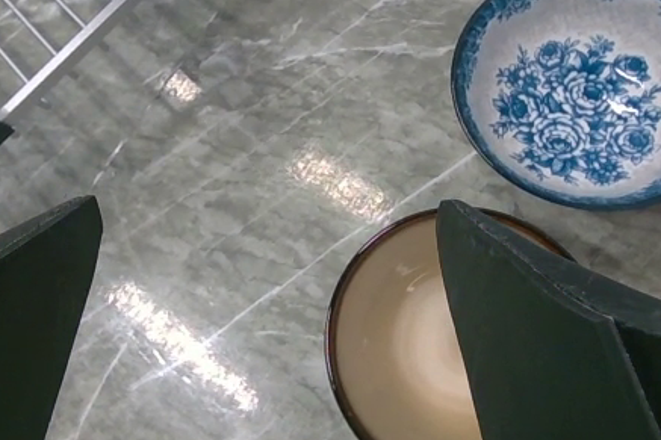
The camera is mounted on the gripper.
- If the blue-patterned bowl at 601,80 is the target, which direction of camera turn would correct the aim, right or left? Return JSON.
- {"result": "right"}
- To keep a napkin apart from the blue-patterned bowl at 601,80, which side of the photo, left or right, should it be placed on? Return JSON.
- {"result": "left"}
